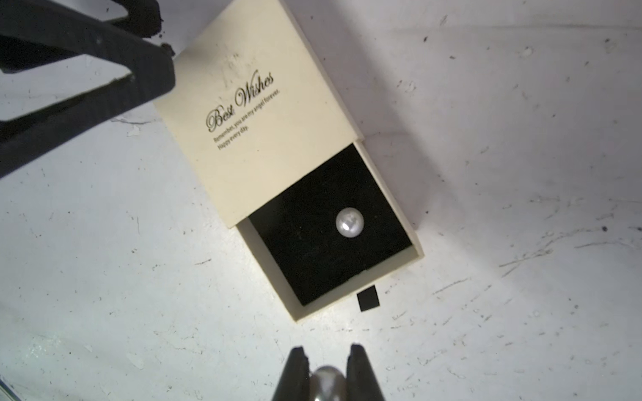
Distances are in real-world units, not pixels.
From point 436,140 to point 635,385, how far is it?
0.15 metres

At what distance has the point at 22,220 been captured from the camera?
230 mm

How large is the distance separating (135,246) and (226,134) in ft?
0.42

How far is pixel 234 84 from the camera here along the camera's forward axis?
134 millimetres

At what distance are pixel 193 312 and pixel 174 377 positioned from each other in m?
0.06

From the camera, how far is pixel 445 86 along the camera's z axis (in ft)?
0.47

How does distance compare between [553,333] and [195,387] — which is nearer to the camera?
[553,333]

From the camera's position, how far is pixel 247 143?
0.449 ft

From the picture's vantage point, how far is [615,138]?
0.429 feet

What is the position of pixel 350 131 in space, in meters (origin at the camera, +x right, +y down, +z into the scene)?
(0.013, -0.028, 0.125)

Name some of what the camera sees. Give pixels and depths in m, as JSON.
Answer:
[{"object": "round pearly stud", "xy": [327, 391], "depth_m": 0.085}]

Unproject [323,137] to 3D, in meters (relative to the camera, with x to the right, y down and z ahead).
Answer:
(0.001, -0.027, 0.128)

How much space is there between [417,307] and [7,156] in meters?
0.19

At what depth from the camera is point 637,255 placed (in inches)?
5.32

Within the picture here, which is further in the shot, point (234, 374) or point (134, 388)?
point (134, 388)

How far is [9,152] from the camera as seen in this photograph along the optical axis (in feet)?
0.30

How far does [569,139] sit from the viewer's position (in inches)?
5.32

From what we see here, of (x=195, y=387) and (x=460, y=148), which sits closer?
(x=460, y=148)
